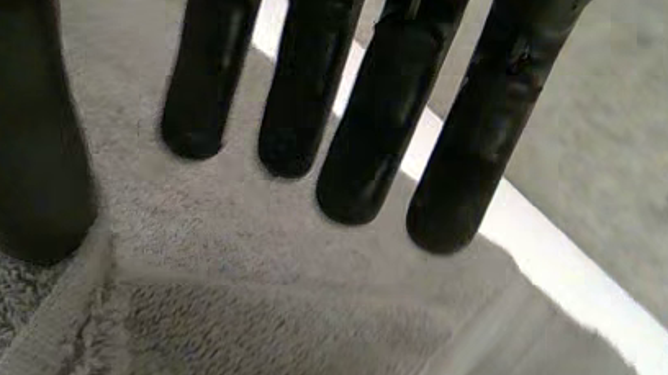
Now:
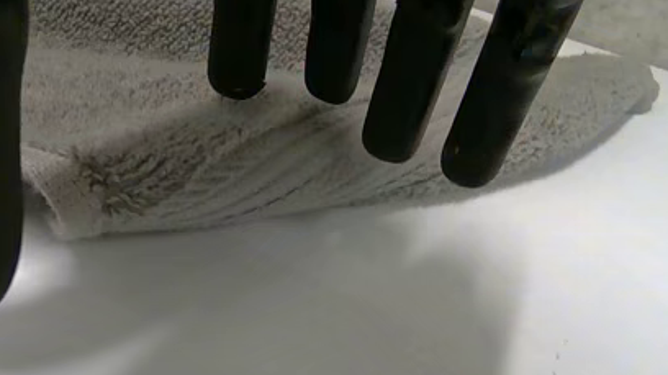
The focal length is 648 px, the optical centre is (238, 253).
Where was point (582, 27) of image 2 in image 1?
[627, 271]
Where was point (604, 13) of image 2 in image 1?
[654, 269]
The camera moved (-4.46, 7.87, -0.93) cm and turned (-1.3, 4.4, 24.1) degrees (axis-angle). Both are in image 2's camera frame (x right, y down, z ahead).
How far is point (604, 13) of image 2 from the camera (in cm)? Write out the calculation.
Same point in image 1: (654, 269)
Lens distortion: small
Without the rotation = (654, 269) rotated by (1.3, -4.4, -24.1) degrees = (558, 100)
Parallax in y = 100 - 13 = 87 px
Pixels from centre = 100 - 253 = -153 px
Depth = (focal length * move down - pixels from centre * move ahead) / parallax = (648 * 7.87 - (-153) * (-0.93)) / 87 = (5099.76 - 142.29) / 87 = 4957.47 / 87 = 57.0 cm
